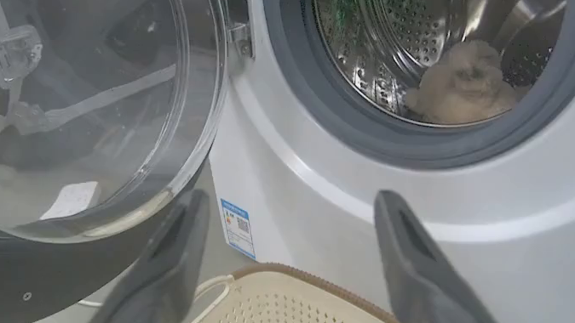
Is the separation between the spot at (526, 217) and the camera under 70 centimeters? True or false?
true

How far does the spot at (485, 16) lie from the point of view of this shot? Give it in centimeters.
roughly 70.4 centimeters

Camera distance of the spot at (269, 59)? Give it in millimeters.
roughly 539 millimeters

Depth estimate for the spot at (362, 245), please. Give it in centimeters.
roughly 54.6 centimeters

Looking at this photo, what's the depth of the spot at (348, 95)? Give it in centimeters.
roughly 55.2 centimeters

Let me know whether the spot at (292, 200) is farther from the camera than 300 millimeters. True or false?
true

